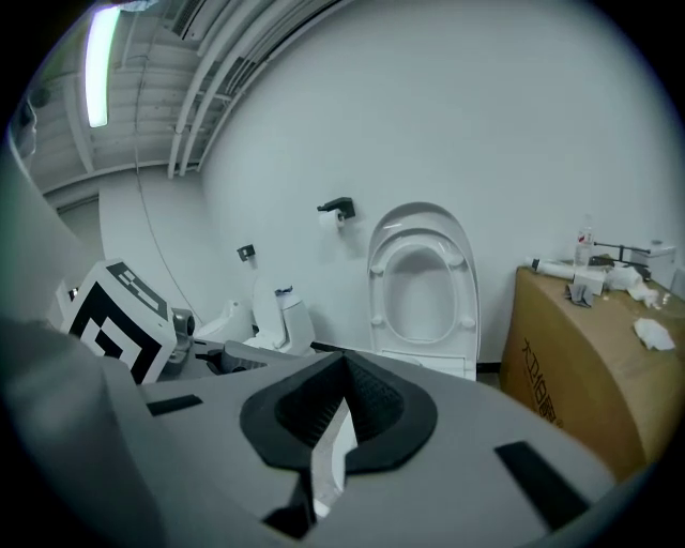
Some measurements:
Input: How far is the spot at pixel <323, 363> from me, looking through this camera? Tell me briefly.
Output: 3.5 in or so.
Input: how far is it the spot at pixel <380, 379> to the spot at pixel <257, 305>
Tell me briefly.
Output: Somewhere around 47.2 in.
Input: Where along the depth axis is the spot at pixel <380, 379>, counting from the camera? Tell me briefly.
Output: Depth: 2.7 in.
Input: What is the Euclidean distance between the spot at pixel <314, 214> and the spot at pixel <323, 363>? Tell me briefly.
Output: Approximately 39.1 in.
Input: Estimate depth: the spot at pixel <234, 338>. Tell me briefly.
Output: Looks like 58.8 in.
Input: what depth is the spot at pixel <314, 214> at
Answer in a sentence.
Output: The camera is 38.3 in from the spot at pixel <314, 214>.
